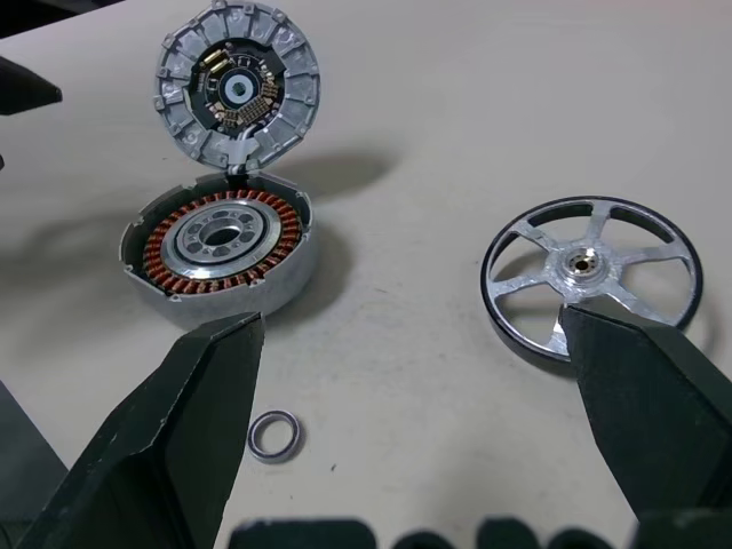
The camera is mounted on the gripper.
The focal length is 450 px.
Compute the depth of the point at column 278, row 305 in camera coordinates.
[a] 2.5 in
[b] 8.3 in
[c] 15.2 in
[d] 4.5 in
b
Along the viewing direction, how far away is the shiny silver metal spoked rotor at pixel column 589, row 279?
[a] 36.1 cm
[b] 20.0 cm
b
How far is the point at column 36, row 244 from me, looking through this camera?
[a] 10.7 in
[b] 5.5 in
a
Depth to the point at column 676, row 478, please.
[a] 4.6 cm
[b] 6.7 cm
b
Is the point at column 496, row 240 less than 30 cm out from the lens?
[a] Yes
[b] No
a
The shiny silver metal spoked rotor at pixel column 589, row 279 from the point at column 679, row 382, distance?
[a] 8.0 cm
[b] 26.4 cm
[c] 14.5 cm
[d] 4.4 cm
c
